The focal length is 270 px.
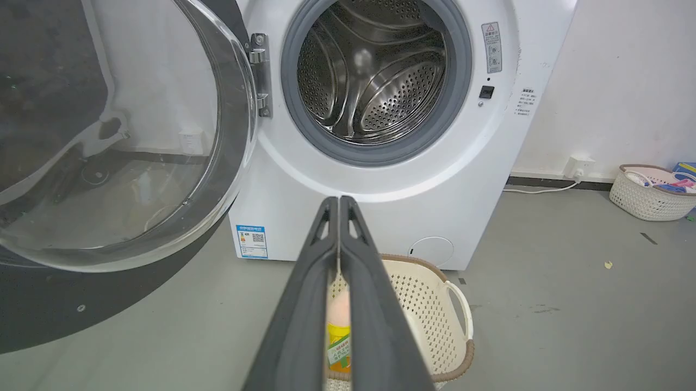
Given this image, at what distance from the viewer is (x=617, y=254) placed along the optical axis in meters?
0.826

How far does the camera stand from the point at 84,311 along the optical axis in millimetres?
275

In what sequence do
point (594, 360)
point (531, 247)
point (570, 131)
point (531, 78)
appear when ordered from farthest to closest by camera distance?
point (570, 131) → point (531, 247) → point (594, 360) → point (531, 78)

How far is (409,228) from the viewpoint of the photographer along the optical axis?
2.060 feet

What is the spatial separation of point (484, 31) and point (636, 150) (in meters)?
1.234

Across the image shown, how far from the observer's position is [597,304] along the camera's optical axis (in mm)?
666

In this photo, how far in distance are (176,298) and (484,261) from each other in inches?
32.80

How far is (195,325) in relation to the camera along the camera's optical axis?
0.566 meters

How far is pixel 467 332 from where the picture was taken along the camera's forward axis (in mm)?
421

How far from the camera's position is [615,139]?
41.81 inches

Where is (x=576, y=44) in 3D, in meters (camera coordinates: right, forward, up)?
(0.813, 0.882, 0.508)

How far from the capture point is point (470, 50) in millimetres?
443

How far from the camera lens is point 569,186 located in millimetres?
1167

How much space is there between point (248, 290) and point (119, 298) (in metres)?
0.364

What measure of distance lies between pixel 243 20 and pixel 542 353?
0.883m

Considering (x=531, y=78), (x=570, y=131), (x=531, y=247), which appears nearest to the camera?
(x=531, y=78)

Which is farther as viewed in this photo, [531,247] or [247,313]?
[531,247]

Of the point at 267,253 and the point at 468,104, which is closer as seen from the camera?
the point at 468,104

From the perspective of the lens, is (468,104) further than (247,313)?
No

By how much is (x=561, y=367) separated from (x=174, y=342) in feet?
2.660

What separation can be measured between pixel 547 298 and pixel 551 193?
0.662m

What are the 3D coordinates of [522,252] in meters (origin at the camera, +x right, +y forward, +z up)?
(0.564, 0.825, -0.201)

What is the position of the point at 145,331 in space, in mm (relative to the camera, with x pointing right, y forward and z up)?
(-423, 547, -305)
